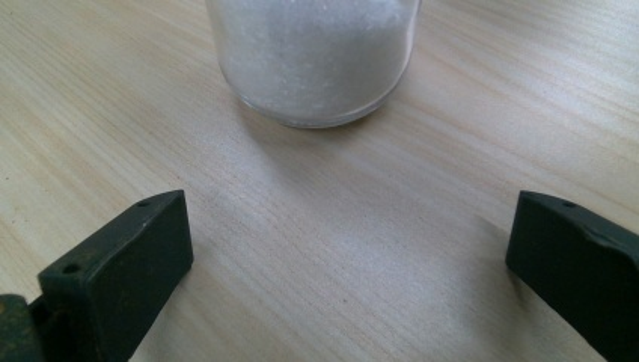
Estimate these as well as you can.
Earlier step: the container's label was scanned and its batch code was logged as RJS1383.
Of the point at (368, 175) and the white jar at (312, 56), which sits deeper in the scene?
The point at (368, 175).
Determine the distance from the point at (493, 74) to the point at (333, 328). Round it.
14 centimetres.
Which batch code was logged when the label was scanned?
RJS1383
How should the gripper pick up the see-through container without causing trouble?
Close the jaws gently around its sides and keep it upright so that it doesn't break or spill.
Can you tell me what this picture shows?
Two dark gripper jaws reach over a pale wood-grain surface towards a clear glass container holding something white.
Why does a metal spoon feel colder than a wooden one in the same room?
Metal conducts heat away from your hand faster than wood does.
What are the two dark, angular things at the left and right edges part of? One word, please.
Gripper
